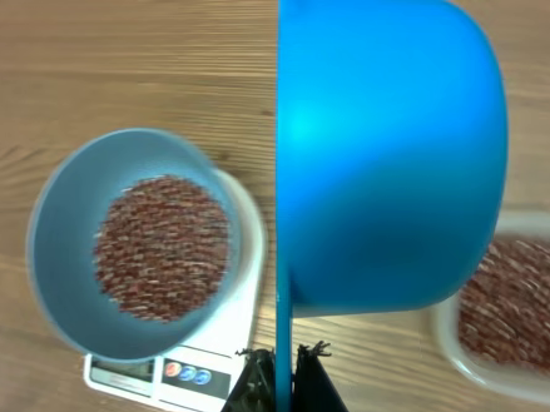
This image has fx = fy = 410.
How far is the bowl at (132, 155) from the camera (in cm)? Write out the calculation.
Real size ≈ 16.2 cm
Edges: (79, 149), (183, 339)
Size in pixels = √((183 - 79)² + (339 - 149)²) = 217 px
Depth = focal length · real size / size in pixels = 410 · 16.2 / 217 = 30.6 cm
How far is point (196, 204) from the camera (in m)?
0.335
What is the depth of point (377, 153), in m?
0.084
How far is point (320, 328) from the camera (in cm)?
35.2
